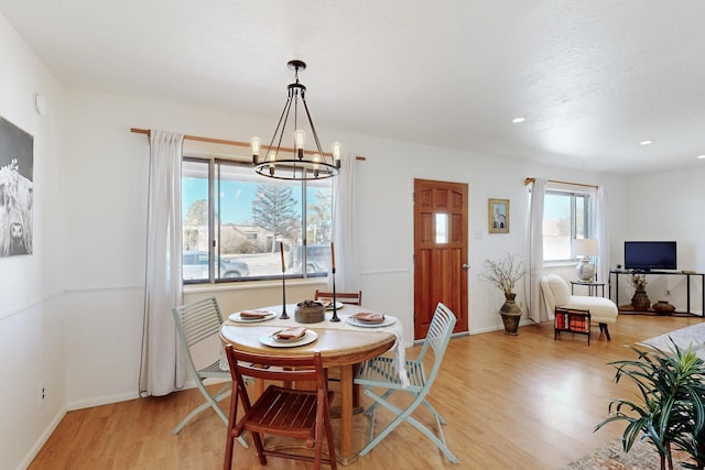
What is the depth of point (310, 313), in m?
2.275
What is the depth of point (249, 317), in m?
2.316
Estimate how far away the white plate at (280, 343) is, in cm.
188.0
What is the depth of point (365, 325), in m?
2.207
